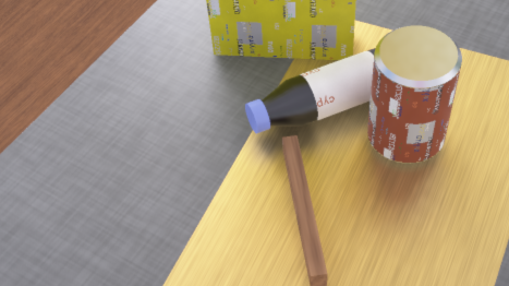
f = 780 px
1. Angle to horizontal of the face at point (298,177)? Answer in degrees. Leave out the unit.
0
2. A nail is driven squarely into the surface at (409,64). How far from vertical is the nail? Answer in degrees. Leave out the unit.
0
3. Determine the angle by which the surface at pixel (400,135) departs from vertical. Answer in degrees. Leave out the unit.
0
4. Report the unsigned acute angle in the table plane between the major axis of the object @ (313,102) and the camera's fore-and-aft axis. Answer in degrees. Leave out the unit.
71
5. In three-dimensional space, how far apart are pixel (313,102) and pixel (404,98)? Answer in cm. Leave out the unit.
10
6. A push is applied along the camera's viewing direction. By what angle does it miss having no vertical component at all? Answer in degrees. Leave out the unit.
51
